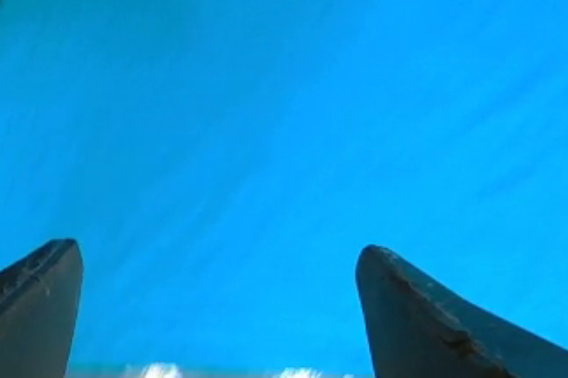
aligned with the blue cloth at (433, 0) within 4cm?
no
How far ahead of the fingertips, in the direction they point, is the blue cloth? No need to be exact.
11cm forward.
